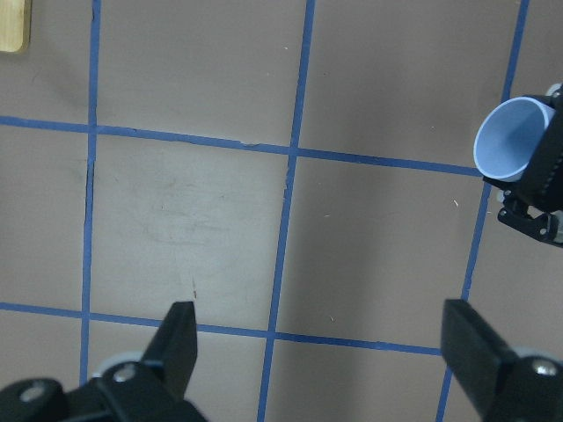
What is the distance between the camera and pixel (345, 207) (cm)? Answer: 50.3 centimeters.
how far behind pixel (325, 17), depth-wise, is pixel (90, 358) (cm)? Answer: 7.3 centimeters.
Between pixel (246, 71) and pixel (325, 17), how far is it (cm)? Answer: 10.8 centimeters.
Is the separation between pixel (246, 71) and the camera under 20 centimeters? Answer: Nope.
How far does pixel (32, 58) lie from the point of view of this shot (cm)? Answer: 47.0 centimeters.
